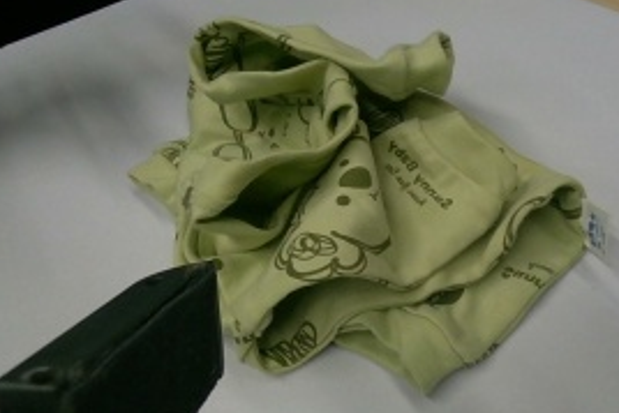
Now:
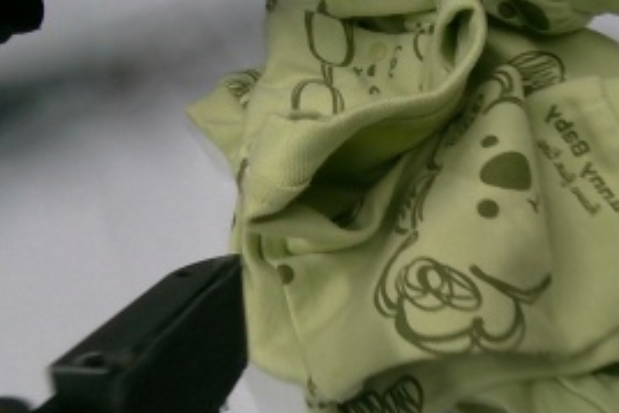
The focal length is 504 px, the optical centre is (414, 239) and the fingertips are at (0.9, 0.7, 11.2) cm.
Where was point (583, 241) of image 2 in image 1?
[416, 221]
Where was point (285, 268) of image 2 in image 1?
[216, 261]
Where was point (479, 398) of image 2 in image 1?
[351, 324]
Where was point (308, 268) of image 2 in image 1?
[233, 261]
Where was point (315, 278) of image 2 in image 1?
[239, 266]
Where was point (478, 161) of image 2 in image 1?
[337, 175]
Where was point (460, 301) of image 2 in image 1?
[325, 250]
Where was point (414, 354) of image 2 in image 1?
[298, 284]
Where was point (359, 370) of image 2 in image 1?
[266, 304]
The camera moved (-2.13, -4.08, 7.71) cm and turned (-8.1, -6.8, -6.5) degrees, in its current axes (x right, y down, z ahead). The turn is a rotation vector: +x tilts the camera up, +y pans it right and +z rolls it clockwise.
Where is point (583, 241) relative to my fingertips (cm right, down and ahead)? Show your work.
Match in image 1: (416, 221)
Lens distortion: small
With the camera's turn undone = (416, 221) rotated by (8.1, 6.8, 6.5) degrees = (483, 152)
Parallax in x = 483 − 583 = -100 px
Pixels from centre = 483 − 414 = 69 px
Depth = (focal length × move right − pixels from centre × move ahead) / parallax = (504 × (-2.13) − 69 × 7.71) / (-100) = (-1073.52 − 531.99) / (-100) = -1605.51 / (-100) = 16.1 cm
Right of the camera = (x − centre x) × depth / focal length = (583 − 414) × 16.1 / 504 = 5.4 cm
Down from the camera = (y − centre y) × depth / focal length = (241 − 239) × 16.1 / 504 = 0.1 cm
From the fingertips = (right, down, depth) − fingertips = (5.4, 0.1, 16.1) − (0.9, 0.7, 11.2) = (4.5, -0.6, 4.9) cm
Would the fingertips close on that exact spot? no
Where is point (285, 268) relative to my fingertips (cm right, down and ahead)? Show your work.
Match in image 1: (216, 261)
Lens distortion: small
With the camera's turn undone = (216, 261) rotated by (8.1, 6.8, 6.5) degrees = (284, 172)
Parallax in y = 172 − 268 = -96 px
Pixels from centre = 172 − 239 = -67 px
Depth = (focal length × move down − pixels from centre × move ahead) / parallax = (504 × (-4.08) − (-67) × 7.71) / (-96) = (-2056.32 − (-516.57)) / (-96) = -1539.75 / (-96) = 16.0 cm
Right of the camera = (x − centre x) × depth / focal length = (285 − 414) × 16.0 / 504 = -4.1 cm
Down from the camera = (y − centre y) × depth / focal length = (268 − 239) × 16.0 / 504 = 0.9 cm
From the fingertips = (right, down, depth) − fingertips = (-4.1, 0.9, 16.0) − (0.9, 0.7, 11.2) = (-5.0, 0.2, 4.8) cm
Would the fingertips close on that exact spot? no
